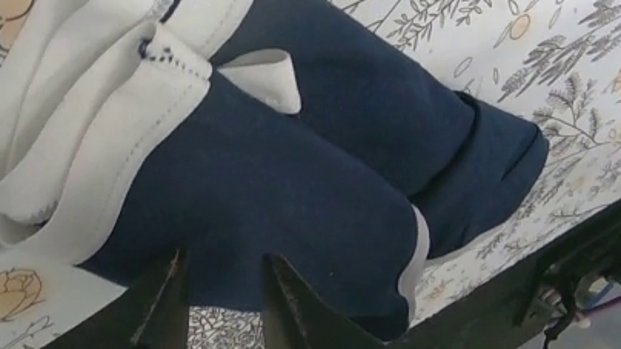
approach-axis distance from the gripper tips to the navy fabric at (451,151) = 0.055 m
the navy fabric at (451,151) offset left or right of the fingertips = 0.074 m right
